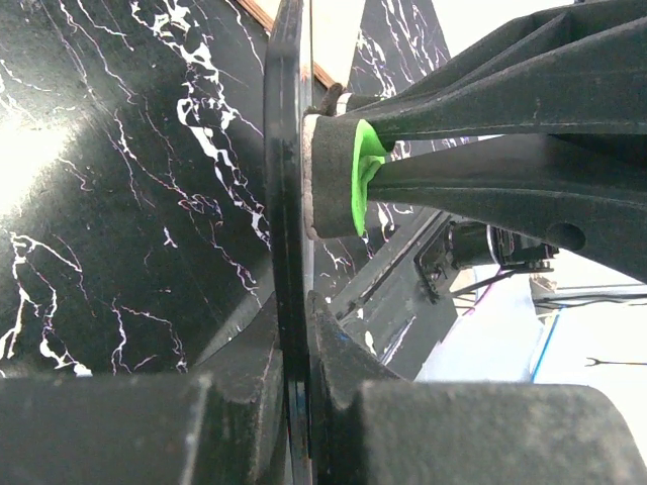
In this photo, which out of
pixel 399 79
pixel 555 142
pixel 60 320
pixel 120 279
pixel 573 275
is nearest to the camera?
pixel 555 142

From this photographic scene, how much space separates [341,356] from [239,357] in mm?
20

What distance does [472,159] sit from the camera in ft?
0.459

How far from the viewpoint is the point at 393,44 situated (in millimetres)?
578

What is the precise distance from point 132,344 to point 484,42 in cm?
25.0

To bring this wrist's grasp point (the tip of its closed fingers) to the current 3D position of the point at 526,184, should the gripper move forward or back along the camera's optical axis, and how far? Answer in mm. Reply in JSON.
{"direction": "back", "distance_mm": 34}

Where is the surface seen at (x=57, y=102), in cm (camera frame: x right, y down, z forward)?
(-16.0, -8.4, 25.4)

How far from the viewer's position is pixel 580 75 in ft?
0.312

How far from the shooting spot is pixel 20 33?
0.799 ft

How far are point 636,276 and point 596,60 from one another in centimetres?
4.9

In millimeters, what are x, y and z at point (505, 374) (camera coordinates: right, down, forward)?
(291, 211, 707)

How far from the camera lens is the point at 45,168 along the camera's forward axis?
0.245 metres

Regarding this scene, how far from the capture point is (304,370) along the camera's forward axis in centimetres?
9.5

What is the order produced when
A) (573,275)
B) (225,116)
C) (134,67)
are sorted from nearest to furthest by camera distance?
1. (134,67)
2. (225,116)
3. (573,275)

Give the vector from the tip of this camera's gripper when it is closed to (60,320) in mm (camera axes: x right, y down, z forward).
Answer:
(-141, 26, 91)

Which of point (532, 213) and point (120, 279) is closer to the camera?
point (532, 213)

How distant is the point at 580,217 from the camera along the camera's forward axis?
107 mm

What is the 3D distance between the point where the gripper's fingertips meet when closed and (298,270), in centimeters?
7.3

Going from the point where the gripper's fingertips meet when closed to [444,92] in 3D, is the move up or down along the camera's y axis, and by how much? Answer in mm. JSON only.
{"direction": "up", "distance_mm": 66}

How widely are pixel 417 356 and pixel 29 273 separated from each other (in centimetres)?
41.0

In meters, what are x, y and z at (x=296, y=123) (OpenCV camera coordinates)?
(-0.004, -0.018, 0.067)

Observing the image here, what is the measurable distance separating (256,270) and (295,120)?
294 mm

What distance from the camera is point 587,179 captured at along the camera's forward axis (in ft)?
0.355

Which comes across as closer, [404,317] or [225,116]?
[225,116]

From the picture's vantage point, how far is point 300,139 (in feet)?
0.224

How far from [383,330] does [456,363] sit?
0.552 ft
